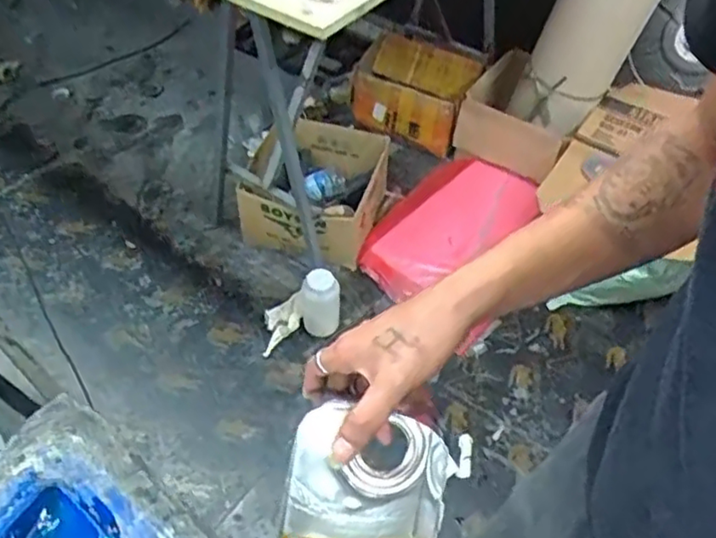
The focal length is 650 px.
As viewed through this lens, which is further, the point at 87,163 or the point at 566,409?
the point at 87,163

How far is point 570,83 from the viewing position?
1713 mm

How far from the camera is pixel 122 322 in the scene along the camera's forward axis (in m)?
1.710

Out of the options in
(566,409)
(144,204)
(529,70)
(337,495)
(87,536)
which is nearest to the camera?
(337,495)

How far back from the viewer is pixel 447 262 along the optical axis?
1.705m

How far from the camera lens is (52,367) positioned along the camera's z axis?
1.575 metres

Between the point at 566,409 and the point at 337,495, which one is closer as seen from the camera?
the point at 337,495

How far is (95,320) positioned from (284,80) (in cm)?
83.1

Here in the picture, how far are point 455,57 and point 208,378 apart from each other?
124.0cm

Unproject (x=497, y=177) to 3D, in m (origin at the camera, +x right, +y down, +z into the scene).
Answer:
(0.391, -0.255, 1.807)

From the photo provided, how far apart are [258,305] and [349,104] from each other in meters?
0.729

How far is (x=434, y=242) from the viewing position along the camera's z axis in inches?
68.43

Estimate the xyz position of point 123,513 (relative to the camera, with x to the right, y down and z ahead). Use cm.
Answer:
(-21.3, 22.2, 58.7)

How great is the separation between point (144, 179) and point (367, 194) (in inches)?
30.62

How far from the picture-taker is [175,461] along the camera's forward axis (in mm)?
1433

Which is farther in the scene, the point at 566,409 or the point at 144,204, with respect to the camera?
the point at 144,204

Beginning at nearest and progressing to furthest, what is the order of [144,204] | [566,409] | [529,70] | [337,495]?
[337,495]
[566,409]
[529,70]
[144,204]

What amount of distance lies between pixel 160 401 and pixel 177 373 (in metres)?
0.081

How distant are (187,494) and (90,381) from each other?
1.347ft

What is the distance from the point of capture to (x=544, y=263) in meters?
0.441

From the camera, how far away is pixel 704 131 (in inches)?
17.55

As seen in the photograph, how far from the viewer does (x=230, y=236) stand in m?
1.864

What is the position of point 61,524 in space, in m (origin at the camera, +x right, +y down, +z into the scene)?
(-0.258, 0.223, 0.564)
